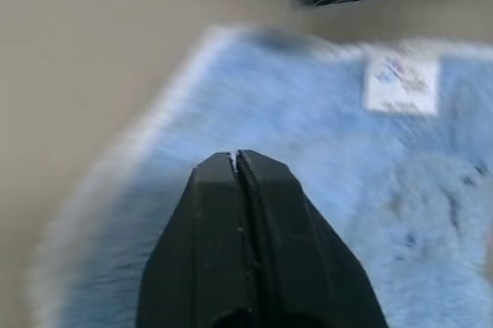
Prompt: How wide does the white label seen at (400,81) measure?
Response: 1 inch

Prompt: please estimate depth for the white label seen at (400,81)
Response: 6 inches

